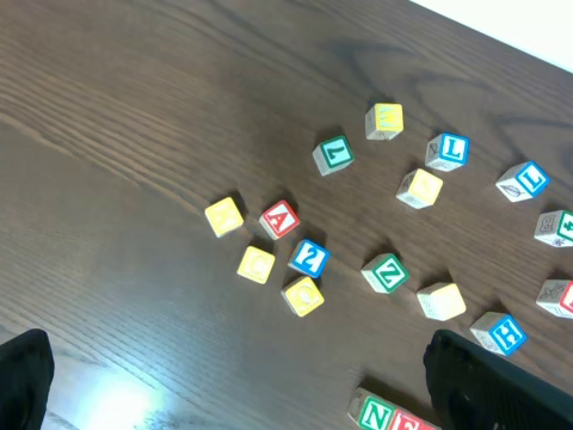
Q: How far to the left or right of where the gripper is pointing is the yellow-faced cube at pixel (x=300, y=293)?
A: right: 6.4 centimeters
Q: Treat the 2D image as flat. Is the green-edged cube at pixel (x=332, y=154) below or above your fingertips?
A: above
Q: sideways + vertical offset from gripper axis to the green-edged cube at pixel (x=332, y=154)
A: right: 10.2 centimeters; down: 5.0 centimeters
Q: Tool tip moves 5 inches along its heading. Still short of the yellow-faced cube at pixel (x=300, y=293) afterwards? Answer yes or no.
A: yes
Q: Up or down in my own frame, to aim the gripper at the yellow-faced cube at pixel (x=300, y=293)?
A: down
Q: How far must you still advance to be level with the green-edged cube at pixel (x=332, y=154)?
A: around 32.4 centimeters
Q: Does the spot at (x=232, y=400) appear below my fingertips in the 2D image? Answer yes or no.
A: yes
